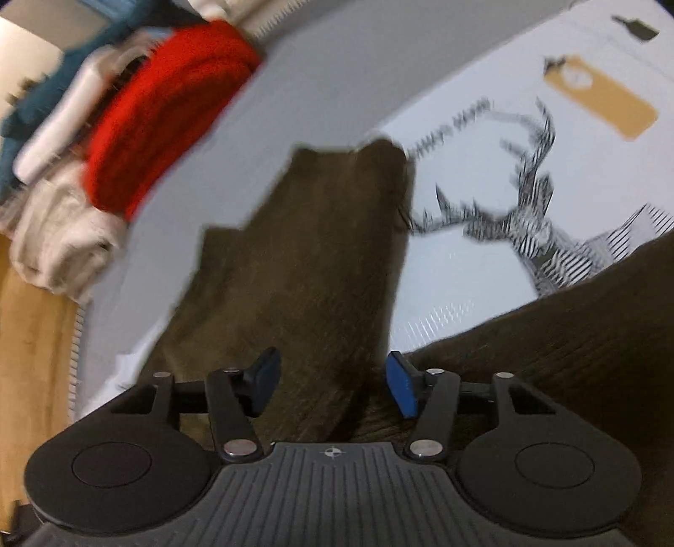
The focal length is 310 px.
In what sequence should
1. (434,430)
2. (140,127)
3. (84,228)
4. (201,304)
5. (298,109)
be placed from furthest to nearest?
(84,228) > (140,127) > (298,109) > (201,304) > (434,430)

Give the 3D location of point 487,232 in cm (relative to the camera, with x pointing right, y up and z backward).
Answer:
(12.1, 4.1, -22.4)

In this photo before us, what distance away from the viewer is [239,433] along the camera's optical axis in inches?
2.48

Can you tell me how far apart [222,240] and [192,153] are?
45.8cm

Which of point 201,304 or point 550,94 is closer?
point 550,94

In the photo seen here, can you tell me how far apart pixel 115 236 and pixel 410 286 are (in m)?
0.923

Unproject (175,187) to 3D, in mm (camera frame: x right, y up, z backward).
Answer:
(-391, 245, -690)

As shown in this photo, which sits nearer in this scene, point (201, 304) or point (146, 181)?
point (201, 304)

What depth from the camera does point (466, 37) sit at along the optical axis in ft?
0.979

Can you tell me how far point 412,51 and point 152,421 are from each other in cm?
49.4

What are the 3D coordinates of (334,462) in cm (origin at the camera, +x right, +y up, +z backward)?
(0.0, -3.4, -5.4)

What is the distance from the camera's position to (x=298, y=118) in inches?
17.73

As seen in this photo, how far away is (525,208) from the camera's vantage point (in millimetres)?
208

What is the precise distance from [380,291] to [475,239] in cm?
8.8

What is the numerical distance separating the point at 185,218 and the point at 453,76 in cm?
54.1

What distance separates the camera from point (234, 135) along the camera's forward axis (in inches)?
22.72

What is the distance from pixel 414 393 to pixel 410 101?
344 mm

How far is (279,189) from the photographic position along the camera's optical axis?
13.68 inches

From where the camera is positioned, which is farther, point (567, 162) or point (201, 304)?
point (201, 304)

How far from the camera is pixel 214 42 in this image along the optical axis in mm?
583

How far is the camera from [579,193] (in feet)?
0.596

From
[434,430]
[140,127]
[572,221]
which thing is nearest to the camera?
[434,430]

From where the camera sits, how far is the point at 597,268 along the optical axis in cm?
16.0
